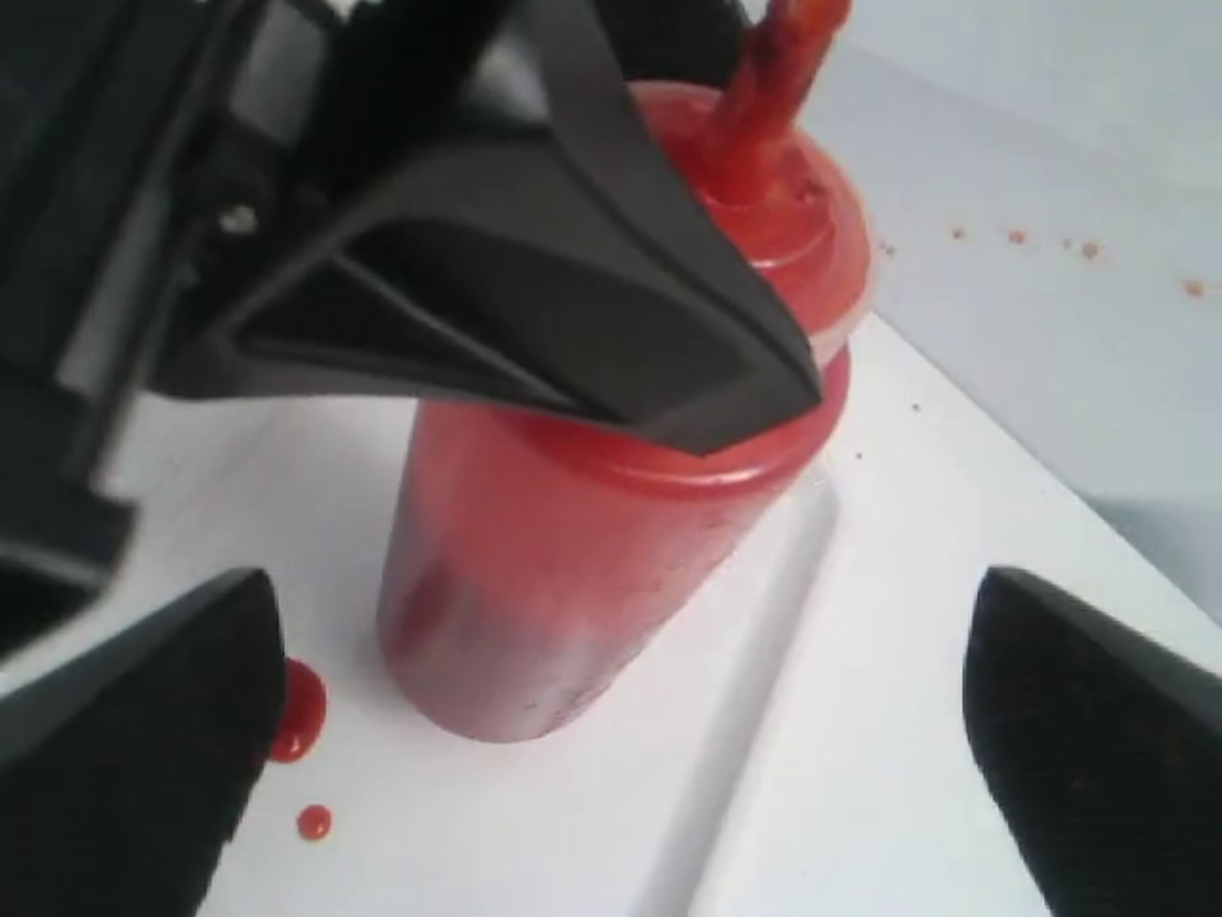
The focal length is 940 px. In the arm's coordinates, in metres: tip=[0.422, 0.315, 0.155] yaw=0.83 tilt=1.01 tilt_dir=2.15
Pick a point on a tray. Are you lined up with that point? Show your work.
Tray: pixel (516, 824)
Where the gripper would land if lowered straight down: (358, 882)
Offset right in the image ~ 0.043 m
Offset up in the image ~ 0.017 m
Image right, in the arm's axes = (cos(yaw), sin(yaw)) = (cos(0.83), sin(0.83)) = (0.675, 0.738)
Image up, in the arm's axes = (-sin(yaw), cos(yaw)) = (-0.738, 0.675)
Move = offset right * image right + offset up * image up = 0.043 * (0.675, 0.738) + 0.017 * (-0.738, 0.675) = (0.016, 0.043) m
New position = tip + move = (0.422, 0.315) + (0.016, 0.043) = (0.438, 0.358) m
Length of the move = sqrt(0.016**2 + 0.043**2) = 0.046 m
Lined up (within 0.02 m)? 0.046 >= 0.02, so no
